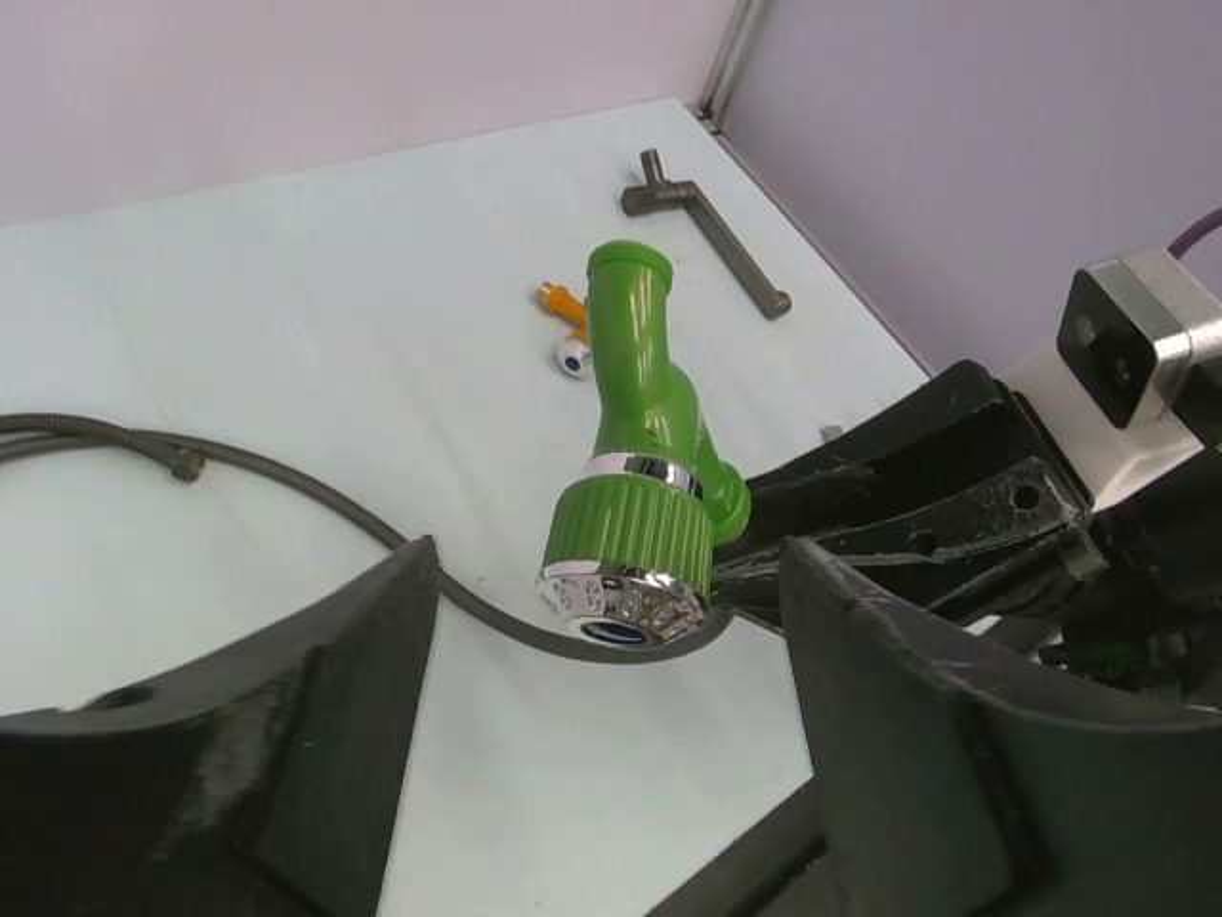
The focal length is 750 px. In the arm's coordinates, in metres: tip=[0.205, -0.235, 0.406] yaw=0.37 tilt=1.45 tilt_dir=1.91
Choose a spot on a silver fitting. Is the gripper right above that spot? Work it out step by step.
Silver fitting: at (621, 606)
Where the gripper would land: (593, 579)
Gap right in the image ≈ 0.009 m
Gap up in the image ≈ -0.002 m
Image right, in the arm's axes = (cos(yaw), sin(yaw)) = (cos(0.37), sin(0.37)) = (0.932, 0.362)
Image up, in the arm's axes = (-sin(yaw), cos(yaw)) = (-0.362, 0.932)
Move = gap right × image right + gap up × image up = 0.009 × (0.932, 0.362) + (-0.002) × (-0.362, 0.932) = (0.009, 0.001) m
Goal = tip + move = (0.205, -0.235) + (0.009, 0.001) = (0.214, -0.234) m
Distance to move = √(0.009² + 0.001²) = 0.009 m
Lined up (within 0.02 m)? 0.009 < 0.02, so yes
